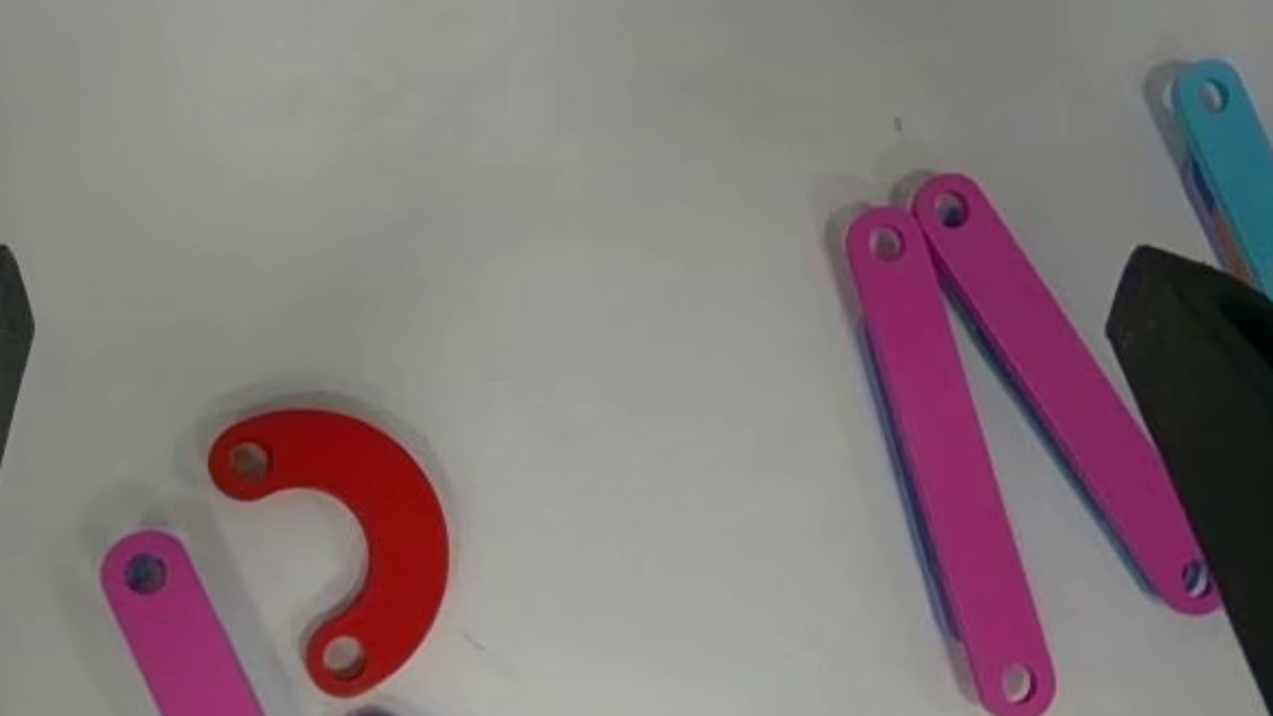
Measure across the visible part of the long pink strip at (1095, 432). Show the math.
True span ≈ 13.0 cm
Edge pixels: (930, 181), (1212, 611)
Span in the image = √((1212 - 930)² + (611 - 181)²) = 514 px
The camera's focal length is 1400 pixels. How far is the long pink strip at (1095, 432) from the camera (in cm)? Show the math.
Distance = focal length · true span / span in the image = 1400 · 13.0 / 514 = 35.4 cm
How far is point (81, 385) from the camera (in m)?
0.325
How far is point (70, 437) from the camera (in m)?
0.324
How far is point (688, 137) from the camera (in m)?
0.355
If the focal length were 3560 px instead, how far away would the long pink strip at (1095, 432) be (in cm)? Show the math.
Distance = focal length · true span / span in the image = 3560 · 13.0 / 514 = 90.0 cm
